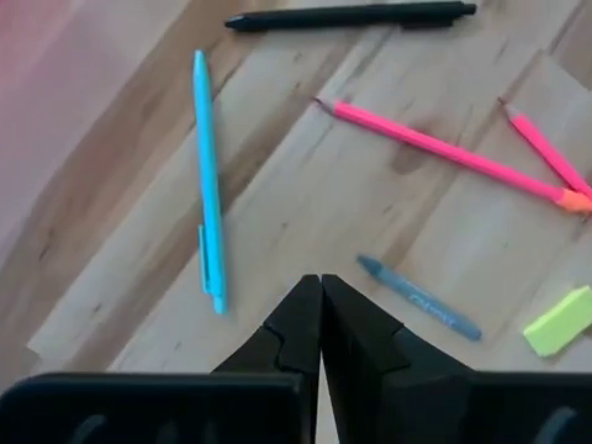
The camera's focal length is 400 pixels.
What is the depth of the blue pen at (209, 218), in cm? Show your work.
Real size ≈ 14.8 cm
Edge pixels: (196, 49), (217, 313)
Size in pixels = √((217 − 196)² + (313 − 49)²) = 265 px
Depth = focal length × real size ÷ size in pixels = 400 × 14.8 ÷ 265 = 22.3 cm
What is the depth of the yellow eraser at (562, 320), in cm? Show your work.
Real size ≈ 2.3 cm
Edge pixels: (552, 307), (575, 336)
Size in pixels = √((575 − 552)² + (336 − 307)²) = 37 px
Depth = focal length × real size ÷ size in pixels = 400 × 2.3 ÷ 37 = 24.9 cm
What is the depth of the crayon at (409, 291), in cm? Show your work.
Real size ≈ 9.2 cm
Edge pixels: (357, 258), (482, 337)
Size in pixels = √((482 − 357)² + (337 − 258)²) = 148 px
Depth = focal length × real size ÷ size in pixels = 400 × 9.2 ÷ 148 = 24.9 cm
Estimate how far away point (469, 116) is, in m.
0.238
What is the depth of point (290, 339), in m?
0.068
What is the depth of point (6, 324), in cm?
22.0
